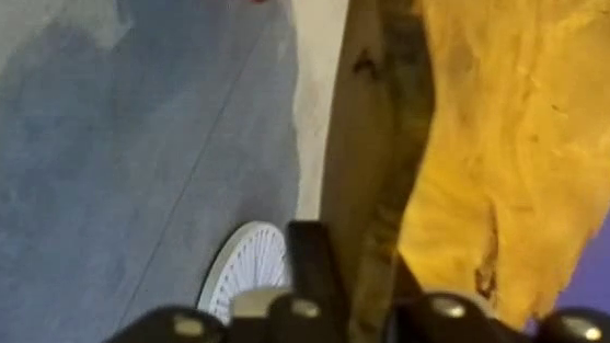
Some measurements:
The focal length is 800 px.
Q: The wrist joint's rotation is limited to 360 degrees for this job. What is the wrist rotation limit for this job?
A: The wrist rotation limit is 360 degrees.
Q: I'd like the distance from the camera to point x=76, y=178. (Unit: cm)
A: 24.8 centimetres from the camera.
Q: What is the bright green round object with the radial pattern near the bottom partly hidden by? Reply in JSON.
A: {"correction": "The round object with the radial pattern is white or pale, not bright green", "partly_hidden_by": "dark gripper parts"}
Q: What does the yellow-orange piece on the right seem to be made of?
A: Wood, by the look of its grain
Q: which is deeper point x=334, y=204 or the white round disc located at x=250, y=266
A: My answer is the white round disc located at x=250, y=266.
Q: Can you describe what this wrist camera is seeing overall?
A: A blurry view shows a grey surface with a thin line on the left and a bright yellow-orange, wood-like piece on the right. A pale round object with radial ribs or slots sits near the bottom, partly hidden by dark gripper parts along the lower edge. A patch of purple shows at the right side.
